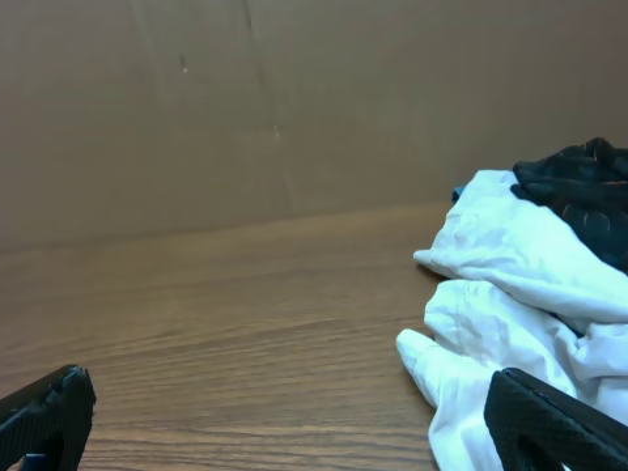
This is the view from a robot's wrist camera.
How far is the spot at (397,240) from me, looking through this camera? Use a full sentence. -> The z-distance from the camera to the spot at (397,240) is 532mm.
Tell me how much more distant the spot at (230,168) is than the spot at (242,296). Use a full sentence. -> The range offset of the spot at (230,168) beyond the spot at (242,296) is 142mm.
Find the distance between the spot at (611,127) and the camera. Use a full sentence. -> The distance between the lens and the spot at (611,127) is 555mm.
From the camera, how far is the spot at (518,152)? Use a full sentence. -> The spot at (518,152) has a depth from the camera of 577mm.
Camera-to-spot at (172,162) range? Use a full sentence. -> The distance from the camera to the spot at (172,162) is 618mm.
